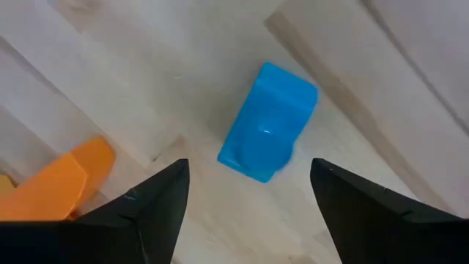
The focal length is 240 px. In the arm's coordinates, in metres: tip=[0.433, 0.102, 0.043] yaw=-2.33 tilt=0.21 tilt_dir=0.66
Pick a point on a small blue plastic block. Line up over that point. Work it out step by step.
Small blue plastic block: pixel (265, 121)
Where the gripper would land: (260, 157)
Error right in the picture ≈ 0.003 m
Error up in the picture ≈ 0.019 m
Picture right, in the arm's axes = (cos(yaw), sin(yaw)) = (cos(-2.33), sin(-2.33)) = (-0.688, -0.725)
Picture up, in the arm's axes = (-sin(yaw), cos(yaw)) = (0.725, -0.688)
Move = error right * picture right + error up * picture up = 0.003 * (-0.688, -0.725) + 0.019 * (0.725, -0.688) = (0.012, -0.015) m
New position = tip + move = (0.433, 0.102) + (0.012, -0.015) = (0.445, 0.087) m
Length of the move = sqrt(0.012^2 + (-0.015)^2) = 0.019 m
Lined up before moving (within 0.02 m)? 0.019 < 0.02, so yes
